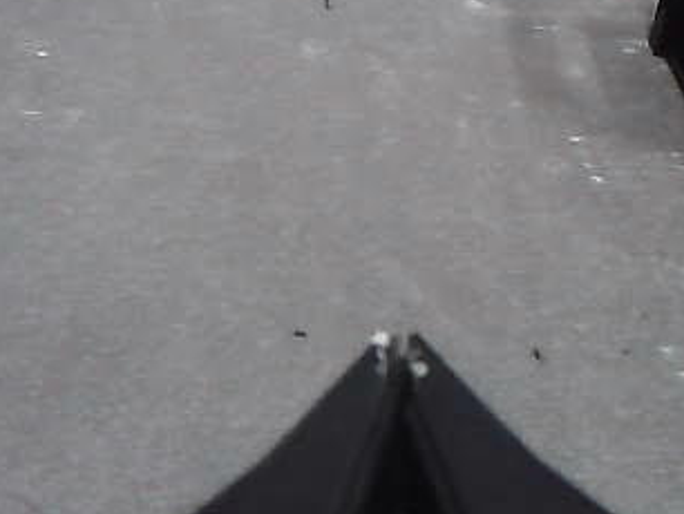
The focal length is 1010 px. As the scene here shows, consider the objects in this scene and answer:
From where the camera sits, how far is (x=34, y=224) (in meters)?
0.351

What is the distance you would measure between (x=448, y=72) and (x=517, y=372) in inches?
7.44

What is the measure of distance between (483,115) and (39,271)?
19.4cm

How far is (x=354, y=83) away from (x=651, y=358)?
190mm

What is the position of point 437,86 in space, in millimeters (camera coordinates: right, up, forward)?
(42, 76, 444)

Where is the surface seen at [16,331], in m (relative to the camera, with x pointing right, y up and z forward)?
(-0.096, -0.022, 0.311)

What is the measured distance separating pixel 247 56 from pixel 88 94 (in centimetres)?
7.4

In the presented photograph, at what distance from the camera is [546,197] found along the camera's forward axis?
38.0cm

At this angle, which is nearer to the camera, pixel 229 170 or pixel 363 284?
pixel 363 284

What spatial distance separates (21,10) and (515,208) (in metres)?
0.258

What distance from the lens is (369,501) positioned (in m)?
0.103

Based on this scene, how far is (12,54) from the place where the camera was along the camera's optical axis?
443 mm

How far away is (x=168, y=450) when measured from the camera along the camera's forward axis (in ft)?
0.913

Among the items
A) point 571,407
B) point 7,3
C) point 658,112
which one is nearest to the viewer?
point 571,407

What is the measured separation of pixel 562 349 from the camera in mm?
315

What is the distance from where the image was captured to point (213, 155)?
39.0 centimetres

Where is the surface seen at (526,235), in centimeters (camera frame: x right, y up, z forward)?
(6.6, 0.7, 36.1)

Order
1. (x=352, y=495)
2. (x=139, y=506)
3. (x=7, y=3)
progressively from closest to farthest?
1. (x=352, y=495)
2. (x=139, y=506)
3. (x=7, y=3)

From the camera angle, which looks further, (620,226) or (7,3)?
(7,3)

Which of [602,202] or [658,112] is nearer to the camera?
[602,202]

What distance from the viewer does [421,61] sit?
0.463 metres

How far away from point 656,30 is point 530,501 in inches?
17.37

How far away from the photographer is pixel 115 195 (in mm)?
366
